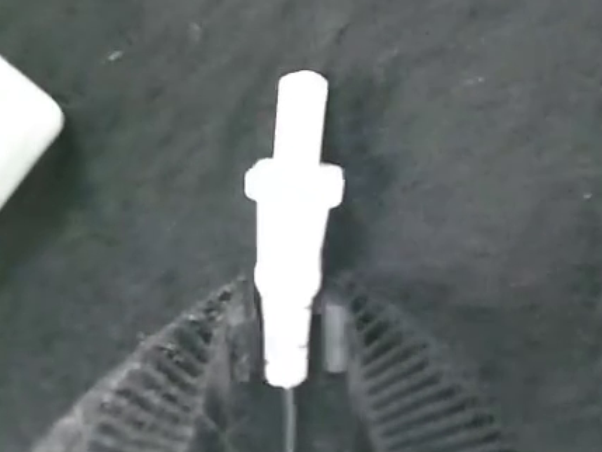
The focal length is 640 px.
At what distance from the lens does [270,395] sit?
124mm

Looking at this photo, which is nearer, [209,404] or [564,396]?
[209,404]

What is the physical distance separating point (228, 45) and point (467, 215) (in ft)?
0.173

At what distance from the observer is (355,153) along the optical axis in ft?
0.375

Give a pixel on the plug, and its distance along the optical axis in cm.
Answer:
[289, 226], 10.5 cm

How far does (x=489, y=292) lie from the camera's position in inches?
4.69

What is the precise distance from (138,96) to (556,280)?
83 mm

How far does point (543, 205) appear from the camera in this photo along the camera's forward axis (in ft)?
0.378

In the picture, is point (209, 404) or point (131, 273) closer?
point (209, 404)

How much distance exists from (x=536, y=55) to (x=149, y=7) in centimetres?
6.8

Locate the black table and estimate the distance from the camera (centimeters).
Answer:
(574, 56), 11.0 centimeters

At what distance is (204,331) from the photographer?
4.23 inches

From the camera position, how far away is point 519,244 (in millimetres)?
117

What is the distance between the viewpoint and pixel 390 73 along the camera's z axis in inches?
4.38

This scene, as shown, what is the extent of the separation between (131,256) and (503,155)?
0.232 ft

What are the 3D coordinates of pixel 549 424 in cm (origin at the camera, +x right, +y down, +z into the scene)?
(4.8, 3.9, 12.4)

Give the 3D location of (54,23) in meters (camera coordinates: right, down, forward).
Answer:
(-0.043, -0.035, 0.111)

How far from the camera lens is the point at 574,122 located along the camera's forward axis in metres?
0.112
